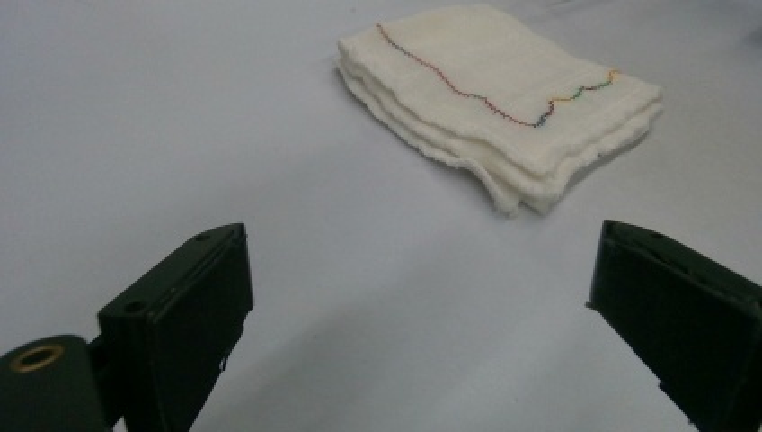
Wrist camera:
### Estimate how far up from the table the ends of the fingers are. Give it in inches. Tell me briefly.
The tool tip's height over the table is 1.8 inches.

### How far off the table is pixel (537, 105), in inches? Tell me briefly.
Pixel (537, 105) is 0.6 inches above the table.

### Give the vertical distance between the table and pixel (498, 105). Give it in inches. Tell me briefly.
Pixel (498, 105) is 0.7 inches above the table.

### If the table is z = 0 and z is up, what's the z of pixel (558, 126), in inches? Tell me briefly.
Relative to the table, the height of pixel (558, 126) is 0.7 inches.

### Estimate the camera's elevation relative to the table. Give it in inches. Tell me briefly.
The lens's height over the table is 5.4 inches.

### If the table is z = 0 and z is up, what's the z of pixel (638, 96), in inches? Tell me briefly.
Relative to the table, the height of pixel (638, 96) is 0.7 inches.

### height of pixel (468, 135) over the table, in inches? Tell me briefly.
Pixel (468, 135) is 0.6 inches above the table.

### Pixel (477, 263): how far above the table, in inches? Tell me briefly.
Pixel (477, 263) is 0.0 inches above the table.

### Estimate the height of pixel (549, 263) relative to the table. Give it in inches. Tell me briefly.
Measured up from the table, pixel (549, 263) is at 0.0 inches.

